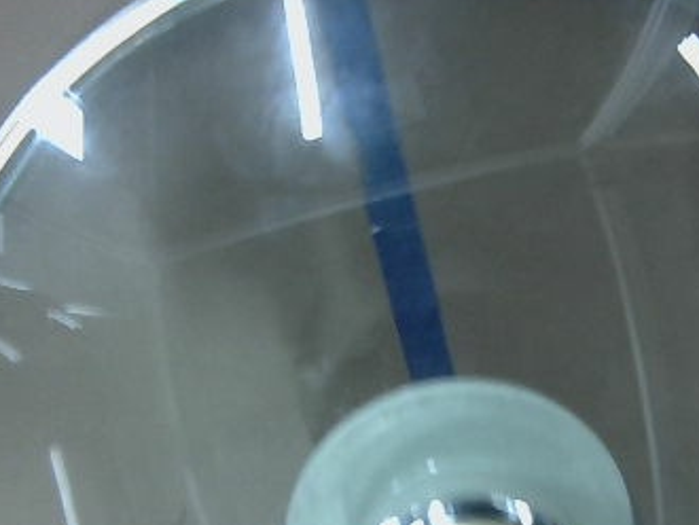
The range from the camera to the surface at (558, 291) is twenty-five centimetres.
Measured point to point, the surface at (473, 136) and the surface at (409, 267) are four centimetres apart.
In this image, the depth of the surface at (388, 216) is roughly twenty-five centimetres.
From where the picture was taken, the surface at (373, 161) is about twenty-five centimetres away.
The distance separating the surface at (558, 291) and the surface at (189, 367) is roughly ten centimetres.
